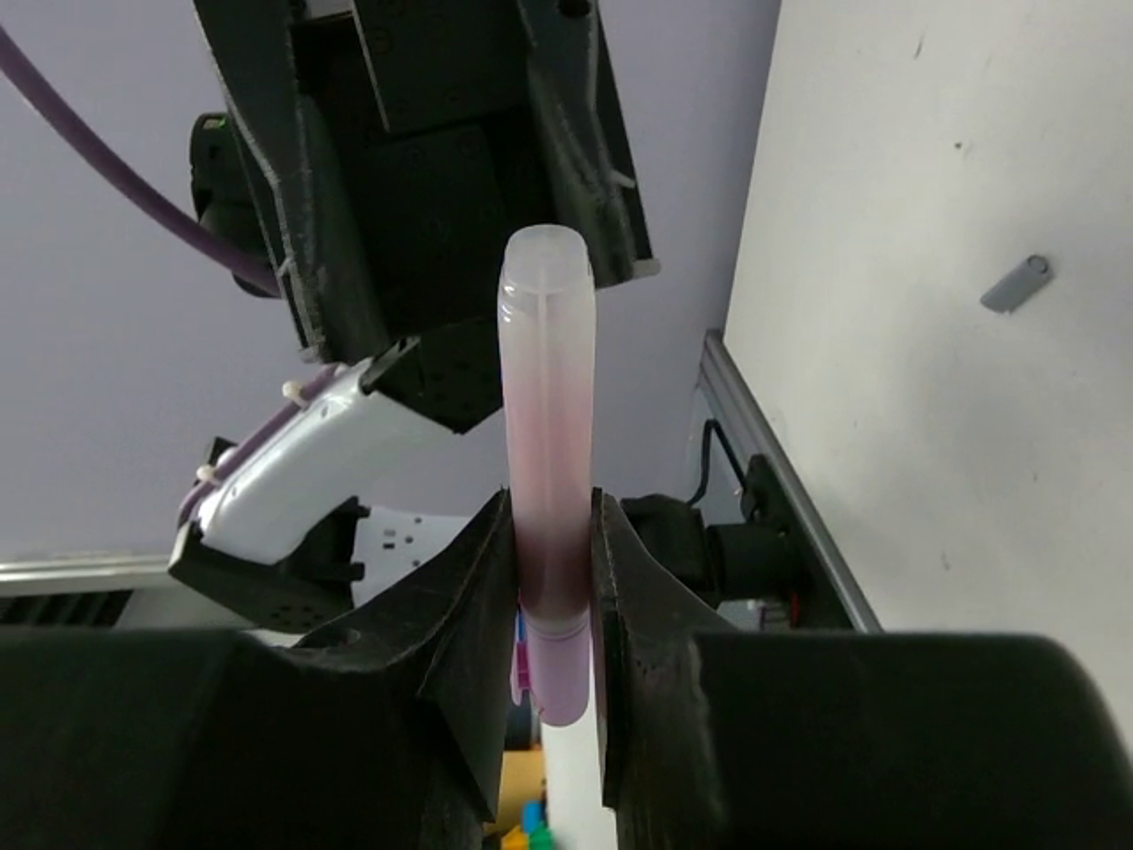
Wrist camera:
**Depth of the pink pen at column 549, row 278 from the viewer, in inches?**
4

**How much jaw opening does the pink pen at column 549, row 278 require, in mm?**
15

